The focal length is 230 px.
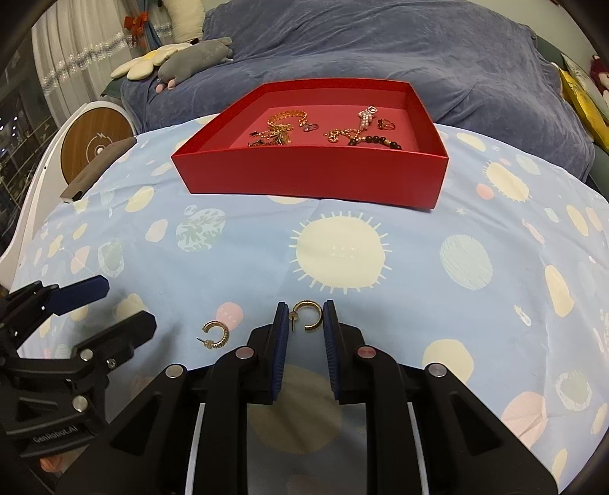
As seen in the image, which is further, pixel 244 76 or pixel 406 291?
pixel 244 76

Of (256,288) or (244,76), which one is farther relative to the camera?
(244,76)

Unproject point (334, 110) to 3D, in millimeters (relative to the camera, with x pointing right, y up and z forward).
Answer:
(45, 205, 309)

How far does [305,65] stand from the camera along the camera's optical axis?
0.624m

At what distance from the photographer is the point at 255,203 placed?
0.197 meters

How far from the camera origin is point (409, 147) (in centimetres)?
22.6

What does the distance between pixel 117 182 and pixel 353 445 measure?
0.444 metres

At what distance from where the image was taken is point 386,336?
0.120 meters

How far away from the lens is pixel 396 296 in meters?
0.134

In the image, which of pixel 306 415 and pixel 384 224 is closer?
pixel 306 415

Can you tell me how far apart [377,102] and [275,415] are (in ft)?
1.295

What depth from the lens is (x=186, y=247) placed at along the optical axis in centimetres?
17.7

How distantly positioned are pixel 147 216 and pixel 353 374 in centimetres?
24.9

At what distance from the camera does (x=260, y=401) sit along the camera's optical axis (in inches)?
2.61

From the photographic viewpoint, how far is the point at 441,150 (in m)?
0.142

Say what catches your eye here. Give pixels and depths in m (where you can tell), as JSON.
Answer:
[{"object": "pale blue cloth", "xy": [437, 305], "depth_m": 0.126}, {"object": "red box", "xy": [316, 179], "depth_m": 0.176}, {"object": "dark bead bracelet", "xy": [375, 141]}]

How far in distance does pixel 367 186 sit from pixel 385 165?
0.078 ft

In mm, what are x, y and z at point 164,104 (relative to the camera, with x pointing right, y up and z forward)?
(-649, 662, 792)
